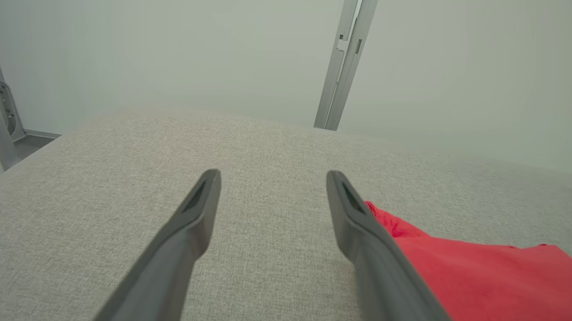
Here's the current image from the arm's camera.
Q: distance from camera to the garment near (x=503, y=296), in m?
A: 0.178
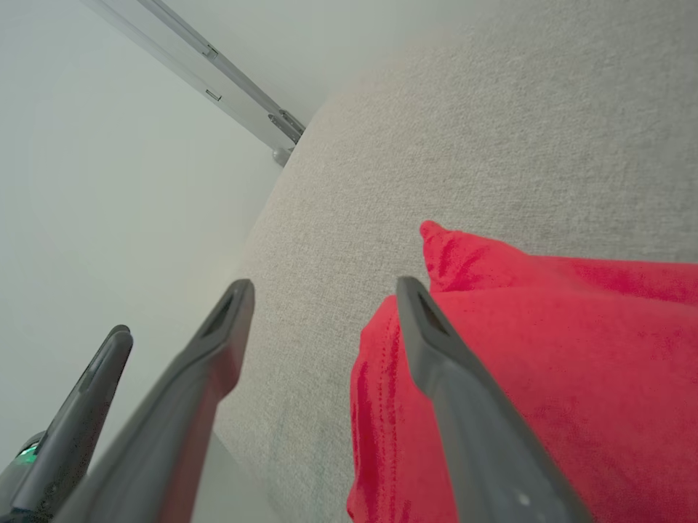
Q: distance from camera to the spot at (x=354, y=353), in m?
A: 0.243
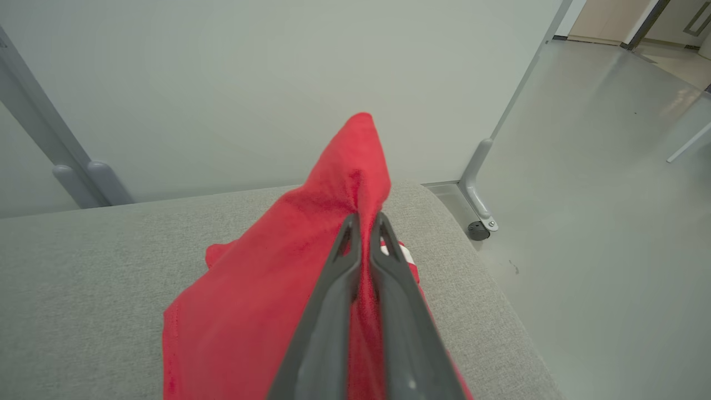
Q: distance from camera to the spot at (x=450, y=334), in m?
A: 0.272
